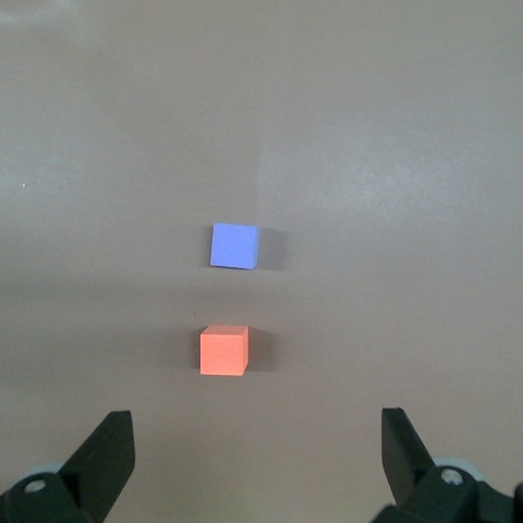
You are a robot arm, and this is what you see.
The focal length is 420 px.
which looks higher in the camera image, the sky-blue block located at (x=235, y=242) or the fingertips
the sky-blue block located at (x=235, y=242)
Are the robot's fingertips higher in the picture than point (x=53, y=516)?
yes
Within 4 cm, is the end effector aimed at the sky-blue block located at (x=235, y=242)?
no
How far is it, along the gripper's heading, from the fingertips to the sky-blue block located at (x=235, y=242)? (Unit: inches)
17.5 in
